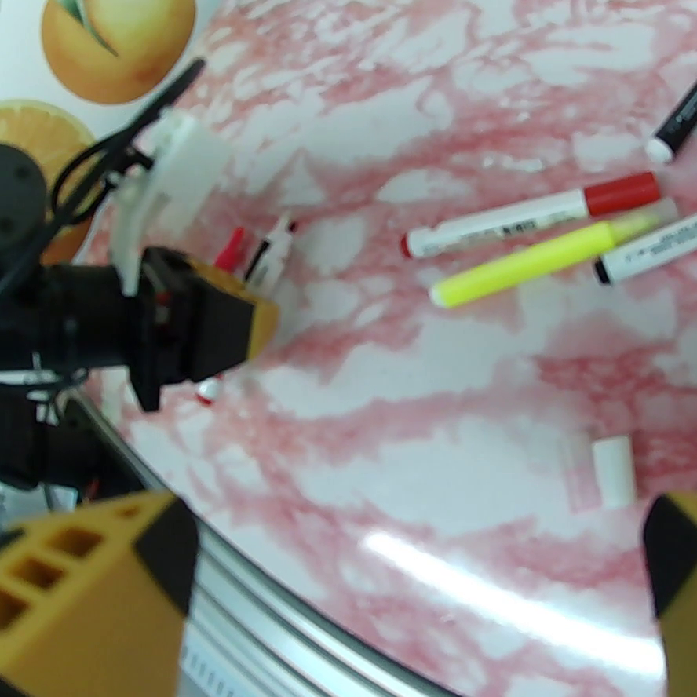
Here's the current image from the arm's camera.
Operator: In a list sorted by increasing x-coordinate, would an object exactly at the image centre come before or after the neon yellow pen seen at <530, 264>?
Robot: before
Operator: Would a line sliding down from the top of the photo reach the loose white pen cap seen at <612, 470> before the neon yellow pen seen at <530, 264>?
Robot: no
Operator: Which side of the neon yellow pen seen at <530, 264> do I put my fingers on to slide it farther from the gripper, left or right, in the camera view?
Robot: left
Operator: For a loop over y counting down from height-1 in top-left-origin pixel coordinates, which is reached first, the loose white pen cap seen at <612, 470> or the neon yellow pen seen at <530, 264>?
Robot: the loose white pen cap
